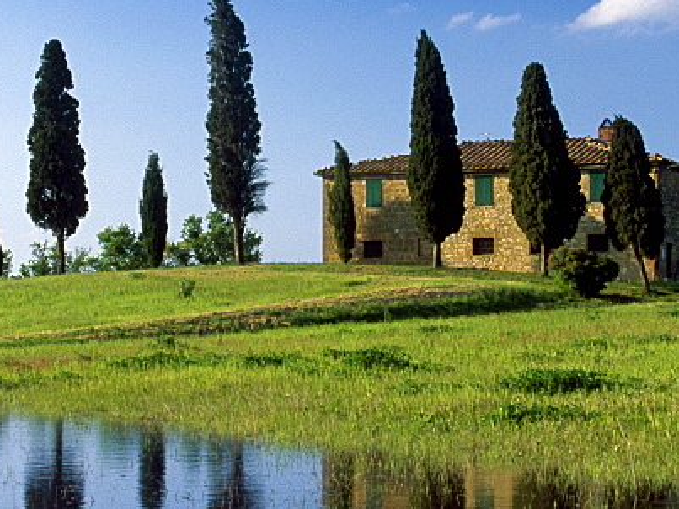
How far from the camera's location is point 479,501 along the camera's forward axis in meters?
13.3

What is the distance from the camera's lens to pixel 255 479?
1514cm

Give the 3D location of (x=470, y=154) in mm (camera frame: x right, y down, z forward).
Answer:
(7174, -5496, 73520)

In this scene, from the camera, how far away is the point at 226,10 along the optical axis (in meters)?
74.6

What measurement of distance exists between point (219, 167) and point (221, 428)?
176 ft

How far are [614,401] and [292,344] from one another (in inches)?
646

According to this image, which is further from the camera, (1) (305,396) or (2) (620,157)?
(2) (620,157)

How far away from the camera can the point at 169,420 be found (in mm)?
20773

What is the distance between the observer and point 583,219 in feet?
227

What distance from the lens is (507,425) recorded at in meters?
18.1

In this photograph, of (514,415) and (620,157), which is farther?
(620,157)

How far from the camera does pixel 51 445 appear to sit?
60.0 feet

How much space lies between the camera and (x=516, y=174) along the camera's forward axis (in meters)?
60.6

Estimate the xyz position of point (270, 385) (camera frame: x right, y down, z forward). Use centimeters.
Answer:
(-126, 237, 2432)

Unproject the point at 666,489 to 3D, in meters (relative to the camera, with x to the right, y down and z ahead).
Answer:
(3.35, 2.41, 13.93)

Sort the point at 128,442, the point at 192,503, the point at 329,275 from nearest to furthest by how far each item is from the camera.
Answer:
the point at 192,503 → the point at 128,442 → the point at 329,275

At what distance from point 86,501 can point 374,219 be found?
2354 inches

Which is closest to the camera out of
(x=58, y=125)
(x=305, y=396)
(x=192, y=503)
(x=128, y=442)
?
(x=192, y=503)

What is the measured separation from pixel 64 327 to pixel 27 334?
5.40ft

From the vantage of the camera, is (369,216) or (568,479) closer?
(568,479)

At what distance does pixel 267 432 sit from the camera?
18954 millimetres

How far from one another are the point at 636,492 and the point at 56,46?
2459 inches

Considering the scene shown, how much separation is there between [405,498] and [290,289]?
134 ft
